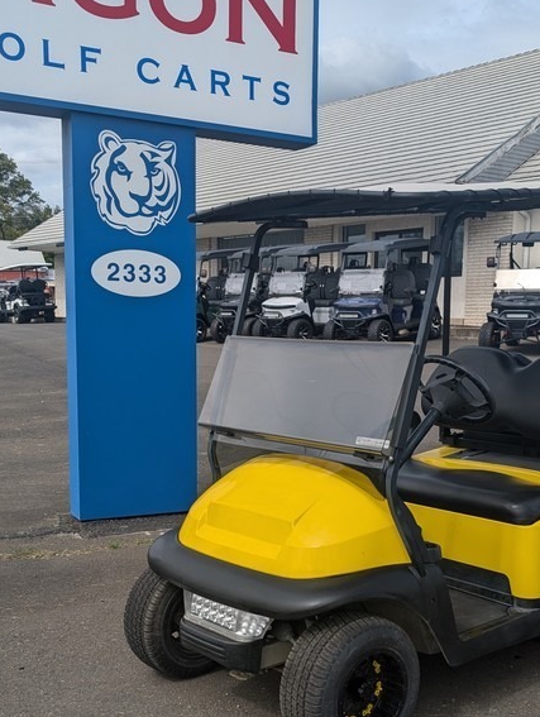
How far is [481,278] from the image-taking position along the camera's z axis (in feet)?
72.4

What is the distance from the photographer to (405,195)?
3.24 meters

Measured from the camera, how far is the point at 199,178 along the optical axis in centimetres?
3245

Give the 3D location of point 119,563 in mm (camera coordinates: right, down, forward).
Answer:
(-861, 1177, 5401)

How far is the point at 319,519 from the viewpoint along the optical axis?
121 inches

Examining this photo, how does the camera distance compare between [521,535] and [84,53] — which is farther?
[84,53]

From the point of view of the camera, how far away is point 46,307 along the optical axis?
39.4 meters

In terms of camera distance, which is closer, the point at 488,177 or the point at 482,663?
the point at 482,663

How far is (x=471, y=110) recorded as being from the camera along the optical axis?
82.9ft

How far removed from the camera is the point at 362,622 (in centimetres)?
299

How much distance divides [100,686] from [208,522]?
85 centimetres

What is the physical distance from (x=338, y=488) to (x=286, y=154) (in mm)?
27783

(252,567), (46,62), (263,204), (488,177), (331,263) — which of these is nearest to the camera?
(252,567)

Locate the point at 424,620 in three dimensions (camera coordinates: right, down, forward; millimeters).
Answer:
(531, 902, 3153)

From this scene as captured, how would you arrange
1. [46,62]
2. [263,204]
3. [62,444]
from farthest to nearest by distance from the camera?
[62,444]
[46,62]
[263,204]

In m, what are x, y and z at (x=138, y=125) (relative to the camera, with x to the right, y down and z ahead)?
(-0.82, -1.46, 6.25)

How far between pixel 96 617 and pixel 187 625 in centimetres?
133

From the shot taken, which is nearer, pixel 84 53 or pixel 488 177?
pixel 84 53

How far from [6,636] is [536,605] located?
2359mm

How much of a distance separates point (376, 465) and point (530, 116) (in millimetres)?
21027

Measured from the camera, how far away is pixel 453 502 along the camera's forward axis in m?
3.92

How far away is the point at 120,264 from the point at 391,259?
14539 millimetres

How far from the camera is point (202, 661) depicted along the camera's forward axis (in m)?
3.72
